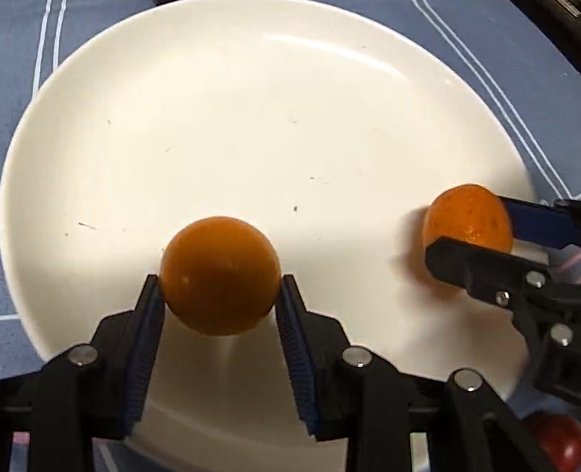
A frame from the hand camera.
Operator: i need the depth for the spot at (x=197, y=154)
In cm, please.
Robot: It's roughly 17.0 centimeters from the lens.
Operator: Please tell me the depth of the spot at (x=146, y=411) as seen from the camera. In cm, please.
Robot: It's about 10.2 centimeters away.
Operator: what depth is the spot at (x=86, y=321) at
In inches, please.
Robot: Depth: 4.5 inches.
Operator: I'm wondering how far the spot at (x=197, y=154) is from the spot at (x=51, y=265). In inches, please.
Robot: My estimate is 3.3 inches.
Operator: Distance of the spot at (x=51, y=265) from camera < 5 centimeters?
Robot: no
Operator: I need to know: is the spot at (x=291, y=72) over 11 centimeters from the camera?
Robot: yes
